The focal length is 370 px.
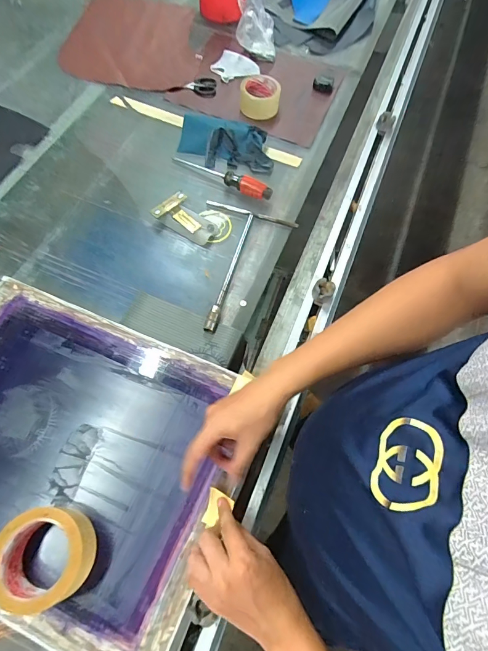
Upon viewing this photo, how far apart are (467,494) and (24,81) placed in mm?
1256

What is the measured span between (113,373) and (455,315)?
0.476 meters

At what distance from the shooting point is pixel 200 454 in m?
0.437

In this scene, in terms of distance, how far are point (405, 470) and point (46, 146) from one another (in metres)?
0.963

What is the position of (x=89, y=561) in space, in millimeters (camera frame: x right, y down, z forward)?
(-196, 300, 466)

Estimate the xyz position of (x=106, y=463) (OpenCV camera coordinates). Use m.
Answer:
(-0.194, 0.195, 0.518)

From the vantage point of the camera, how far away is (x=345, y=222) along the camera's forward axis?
2.493ft

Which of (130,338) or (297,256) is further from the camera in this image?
(297,256)

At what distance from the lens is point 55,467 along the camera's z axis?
20.33 inches

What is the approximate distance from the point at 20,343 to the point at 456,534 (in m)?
0.629

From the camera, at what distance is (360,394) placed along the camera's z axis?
1.161ft

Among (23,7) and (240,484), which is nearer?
(240,484)

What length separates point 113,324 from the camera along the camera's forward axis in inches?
24.23

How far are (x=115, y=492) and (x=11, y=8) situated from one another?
4.627ft

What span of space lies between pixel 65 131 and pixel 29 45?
39.8 cm

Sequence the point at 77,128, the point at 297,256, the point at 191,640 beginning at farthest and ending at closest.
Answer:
the point at 297,256
the point at 77,128
the point at 191,640

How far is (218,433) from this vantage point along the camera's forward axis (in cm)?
43.0

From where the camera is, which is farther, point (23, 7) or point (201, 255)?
point (23, 7)

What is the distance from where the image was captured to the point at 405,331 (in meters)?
0.401

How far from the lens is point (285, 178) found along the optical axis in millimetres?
837

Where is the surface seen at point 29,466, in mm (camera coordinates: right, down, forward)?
(-304, 199, 518)

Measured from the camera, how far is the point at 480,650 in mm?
182

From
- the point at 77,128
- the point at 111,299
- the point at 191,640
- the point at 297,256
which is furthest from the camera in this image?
the point at 297,256
